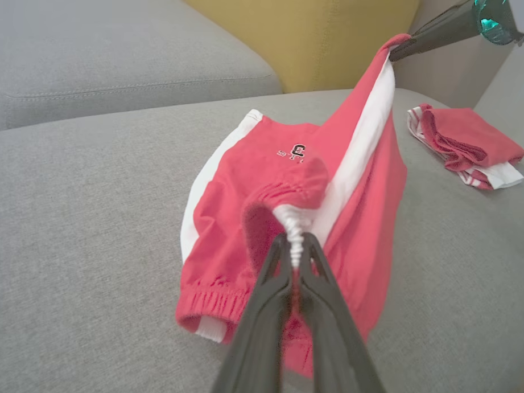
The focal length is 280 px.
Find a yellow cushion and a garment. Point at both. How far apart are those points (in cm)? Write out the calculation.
Yellow cushion: pixel (318, 37), depth: about 60.9 cm
Garment: pixel (479, 152), depth: about 37.4 cm
Gap across the image: about 36.9 cm
Depth gap = 60.9 - 37.4 = 23.5 cm
Total distance = sqrt(gap across the image^2 + depth gap^2) = sqrt(36.9^2 + 23.5^2) = 43.7 cm
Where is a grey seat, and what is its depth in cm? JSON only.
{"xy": [60, 194], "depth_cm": 23.0}
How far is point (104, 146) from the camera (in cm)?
28.9
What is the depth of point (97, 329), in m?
0.17
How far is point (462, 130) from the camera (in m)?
0.41
